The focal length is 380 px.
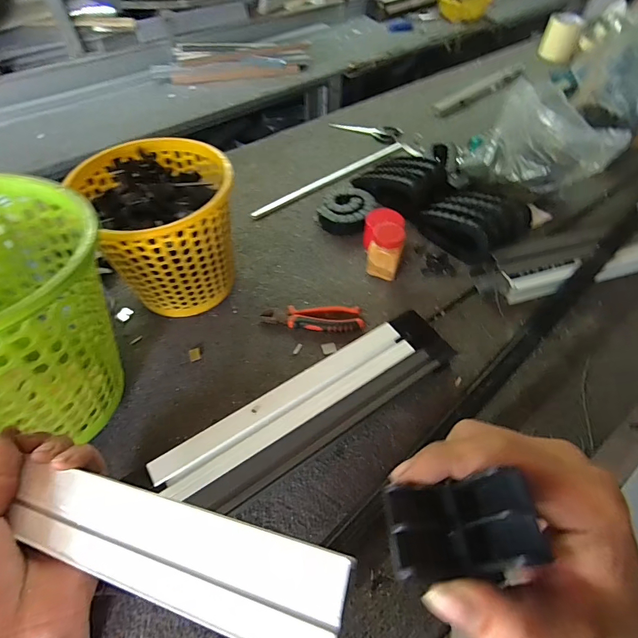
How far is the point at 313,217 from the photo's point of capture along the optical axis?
741mm

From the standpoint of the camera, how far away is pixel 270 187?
81.0 cm

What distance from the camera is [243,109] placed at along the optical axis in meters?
1.388

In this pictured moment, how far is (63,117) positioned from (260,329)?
3.727 feet

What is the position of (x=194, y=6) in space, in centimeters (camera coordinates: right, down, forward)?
(-52.7, -132.3, 160.4)

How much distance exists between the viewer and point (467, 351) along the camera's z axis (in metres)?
0.563

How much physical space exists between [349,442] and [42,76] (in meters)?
1.806

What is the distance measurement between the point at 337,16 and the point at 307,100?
2.151 ft

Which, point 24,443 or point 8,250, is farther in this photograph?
point 8,250

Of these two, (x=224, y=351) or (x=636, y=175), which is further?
(x=636, y=175)

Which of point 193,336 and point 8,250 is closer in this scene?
point 8,250

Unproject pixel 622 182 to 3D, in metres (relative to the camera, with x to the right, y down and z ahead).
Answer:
(0.681, -0.306, 0.857)

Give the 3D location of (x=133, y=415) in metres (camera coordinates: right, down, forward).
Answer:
(-0.241, 0.124, 0.491)

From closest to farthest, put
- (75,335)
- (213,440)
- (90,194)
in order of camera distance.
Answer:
(75,335) < (213,440) < (90,194)

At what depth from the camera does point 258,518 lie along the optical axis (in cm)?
42.2

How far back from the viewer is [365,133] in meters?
0.973

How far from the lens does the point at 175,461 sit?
1.375 ft

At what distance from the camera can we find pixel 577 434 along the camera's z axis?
0.489 meters

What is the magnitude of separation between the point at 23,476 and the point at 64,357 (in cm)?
12.8

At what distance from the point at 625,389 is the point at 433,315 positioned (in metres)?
0.282

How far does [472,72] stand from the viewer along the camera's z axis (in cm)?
120.4

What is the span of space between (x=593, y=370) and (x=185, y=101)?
1.597 meters

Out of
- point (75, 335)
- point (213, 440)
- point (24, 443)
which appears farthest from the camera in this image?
point (213, 440)
